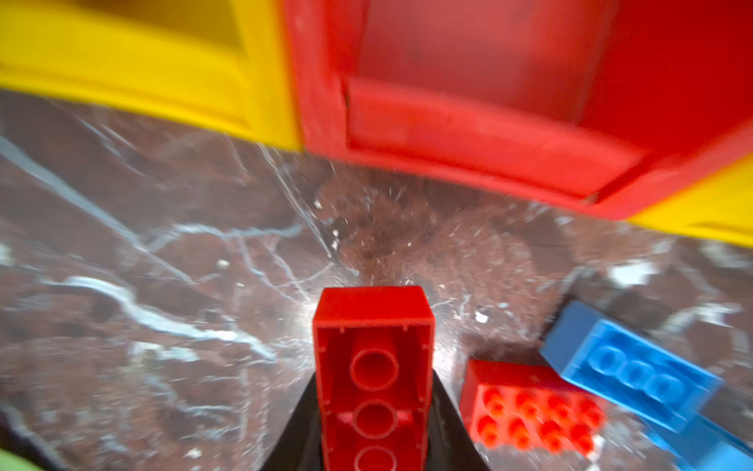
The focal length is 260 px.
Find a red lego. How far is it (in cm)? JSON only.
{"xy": [377, 409], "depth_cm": 7.8}
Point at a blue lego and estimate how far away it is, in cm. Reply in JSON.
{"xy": [602, 357], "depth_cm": 12.4}
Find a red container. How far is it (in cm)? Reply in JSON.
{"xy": [571, 103], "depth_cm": 11.5}
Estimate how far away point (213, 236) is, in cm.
13.4
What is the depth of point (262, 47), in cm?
6.5
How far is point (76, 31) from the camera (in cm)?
7.6
